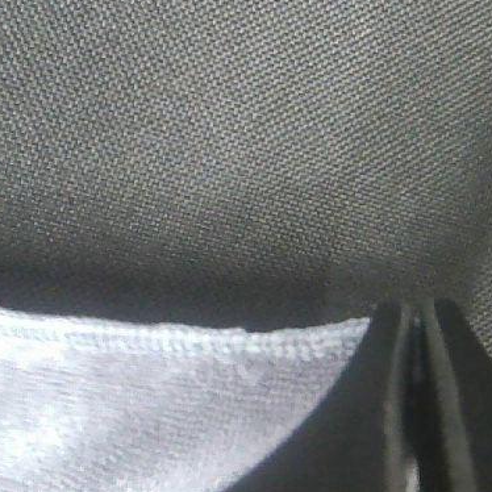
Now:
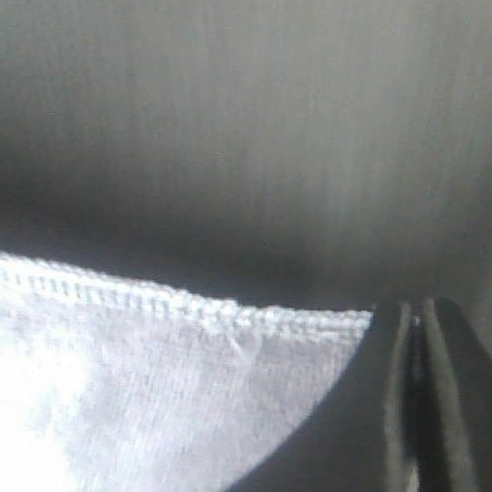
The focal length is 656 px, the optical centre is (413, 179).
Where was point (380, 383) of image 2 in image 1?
on the gripper
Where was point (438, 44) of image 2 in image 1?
out of view
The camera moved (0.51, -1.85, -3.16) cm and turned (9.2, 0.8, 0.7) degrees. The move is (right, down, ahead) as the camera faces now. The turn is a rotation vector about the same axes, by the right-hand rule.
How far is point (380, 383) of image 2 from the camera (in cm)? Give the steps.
In image 1: it moves with the camera, so can't triangulate
Depth by eye ≈ 8.7 cm
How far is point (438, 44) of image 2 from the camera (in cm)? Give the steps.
In image 1: out of view, so can't triangulate
Depth by eye ≈ 21.4 cm
